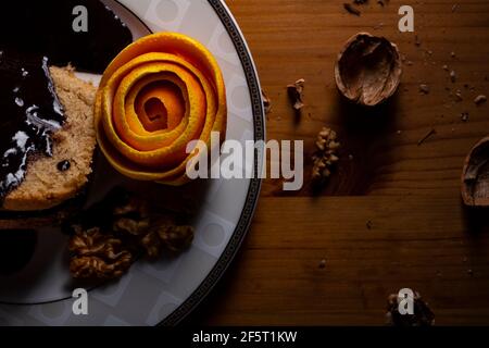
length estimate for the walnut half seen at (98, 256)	31 millimeters
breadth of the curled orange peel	62 millimeters
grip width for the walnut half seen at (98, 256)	22 millimeters
